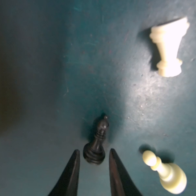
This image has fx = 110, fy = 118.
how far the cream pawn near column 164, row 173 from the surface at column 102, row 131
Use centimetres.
6.2cm

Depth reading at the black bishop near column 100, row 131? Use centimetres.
9.0cm

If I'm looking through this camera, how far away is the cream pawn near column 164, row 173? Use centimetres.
9.5cm

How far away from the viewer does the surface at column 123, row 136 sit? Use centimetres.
9.8cm

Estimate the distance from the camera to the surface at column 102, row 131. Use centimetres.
9.0cm

